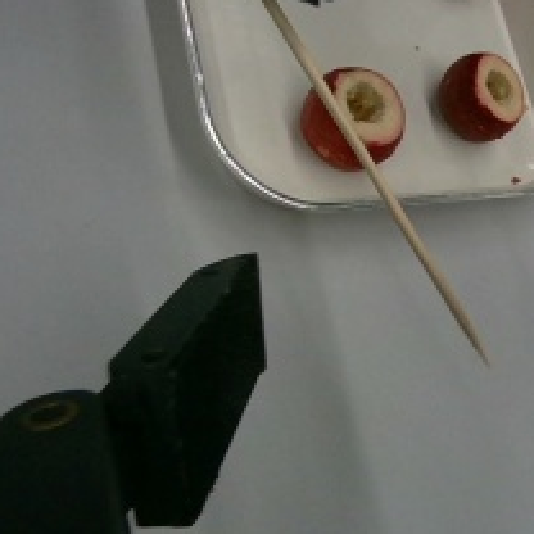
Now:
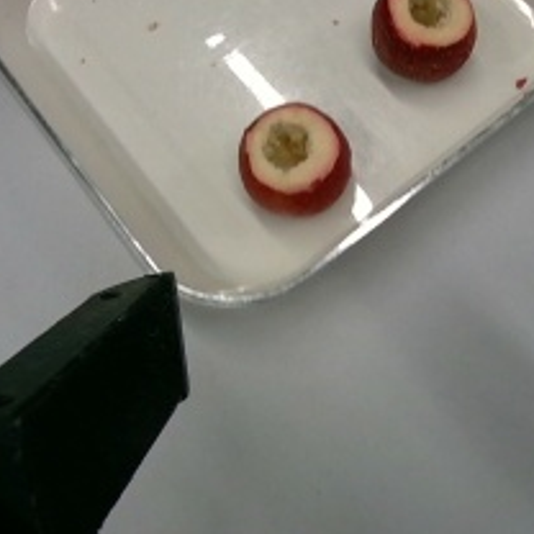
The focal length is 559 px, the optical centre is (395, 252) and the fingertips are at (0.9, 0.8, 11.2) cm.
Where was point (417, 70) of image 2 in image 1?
[465, 121]
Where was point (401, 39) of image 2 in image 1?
[474, 93]
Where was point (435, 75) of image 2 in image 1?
[472, 134]
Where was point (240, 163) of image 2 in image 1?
[319, 88]
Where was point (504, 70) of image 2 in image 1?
[509, 164]
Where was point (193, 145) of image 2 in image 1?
[268, 51]
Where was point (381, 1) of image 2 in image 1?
[470, 58]
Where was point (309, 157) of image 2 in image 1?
[377, 123]
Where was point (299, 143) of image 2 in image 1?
[364, 109]
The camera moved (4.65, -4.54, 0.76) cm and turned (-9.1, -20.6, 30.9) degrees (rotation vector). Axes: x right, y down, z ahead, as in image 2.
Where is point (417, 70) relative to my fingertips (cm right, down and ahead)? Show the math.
Same point in image 1: (465, 121)
Lens distortion: small
With the camera's turn undone = (465, 121) rotated by (9.1, 20.6, -30.9) degrees = (568, -70)
Parallax in x = 568 - 417 = 151 px
Pixels from centre = 568 - 395 = 173 px
Depth = (focal length * move right - pixels from centre * move ahead) / parallax = (559 * 4.65 - 173 * 0.76) / 151 = (2599.35 - 131.48) / 151 = 2467.87 / 151 = 16.3 cm
Right of the camera = (x - centre x) * depth / focal length = (417 - 395) * 16.3 / 559 = 0.6 cm
Down from the camera = (y - centre y) * depth / focal length = (70 - 252) * 16.3 / 559 = -5.3 cm
Offset = (right, down, depth) - fingertips = (0.6, -5.3, 16.3) - (0.9, 0.8, 11.2) = (-0.3, -6.1, 5.1) cm
Between the fingers? no
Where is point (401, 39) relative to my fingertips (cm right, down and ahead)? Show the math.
Same point in image 1: (474, 93)
Lens distortion: small
With the camera's turn undone = (474, 93) rotated by (9.1, 20.6, -30.9) degrees = (561, -106)
Parallax in x = 561 - 401 = 160 px
Pixels from centre = 561 - 395 = 166 px
Depth = (focal length * move right - pixels from centre * move ahead) / parallax = (559 * 4.65 - 166 * 0.76) / 160 = (2599.35 - 126.16) / 160 = 2473.19 / 160 = 15.5 cm
Right of the camera = (x - centre x) * depth / focal length = (401 - 395) * 15.5 / 559 = 0.2 cm
Down from the camera = (y - centre y) * depth / focal length = (39 - 252) * 15.5 / 559 = -5.9 cm
Offset = (right, down, depth) - fingertips = (0.2, -5.9, 15.5) - (0.9, 0.8, 11.2) = (-0.7, -6.7, 4.3) cm
Between the fingers? no
